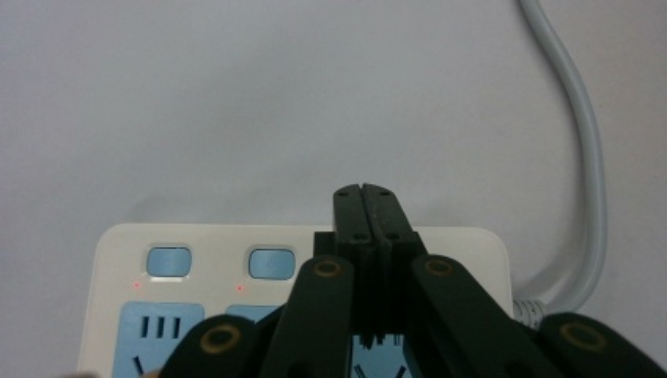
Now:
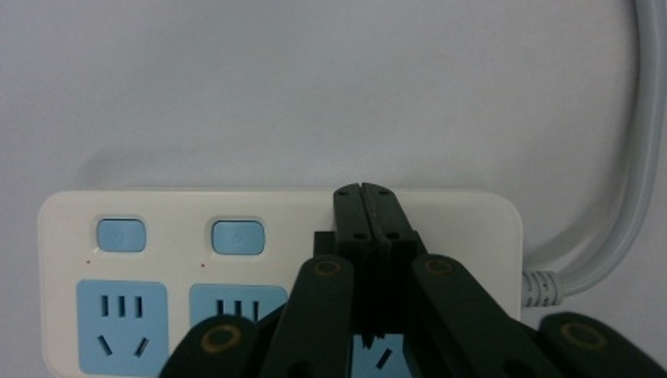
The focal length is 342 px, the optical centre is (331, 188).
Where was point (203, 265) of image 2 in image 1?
[240, 288]
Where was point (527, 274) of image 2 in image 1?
[517, 302]
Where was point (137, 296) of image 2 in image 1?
[176, 317]
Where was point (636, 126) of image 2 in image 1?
[586, 183]
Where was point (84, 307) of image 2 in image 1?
[124, 328]
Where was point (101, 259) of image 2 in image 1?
[148, 282]
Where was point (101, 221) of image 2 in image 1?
[152, 249]
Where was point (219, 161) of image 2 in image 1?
[251, 207]
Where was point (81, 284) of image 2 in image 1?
[125, 306]
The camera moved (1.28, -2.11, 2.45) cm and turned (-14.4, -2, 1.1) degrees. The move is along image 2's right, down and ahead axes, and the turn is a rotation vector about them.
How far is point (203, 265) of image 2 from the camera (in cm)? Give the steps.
In image 1: (240, 288)
Lens distortion: small
Corrected for the turn = (240, 288) rotated by (14.4, 2, -1.1) degrees = (257, 200)
Disparity in y = 200 − 265 = -65 px
Pixels from centre = 200 − 188 = 12 px
Depth = (focal length × move down − pixels from centre × move ahead) / disparity = (342 × (-2.11) − 12 × 2.45) / (-65) = (-721.62 − 29.4) / (-65) = -751.02 / (-65) = 11.6 cm
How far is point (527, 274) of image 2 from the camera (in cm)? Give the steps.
In image 1: (517, 302)
Lens distortion: small
Corrected for the turn = (517, 302) rotated by (14.4, 2, -1.1) degrees = (525, 210)
Disparity in y = 210 − 274 = -64 px
Pixels from centre = 210 − 188 = 22 px
Depth = (focal length × move down − pixels from centre × move ahead) / disparity = (342 × (-2.11) − 22 × 2.45) / (-64) = (-721.62 − 53.9) / (-64) = -775.52 / (-64) = 12.1 cm
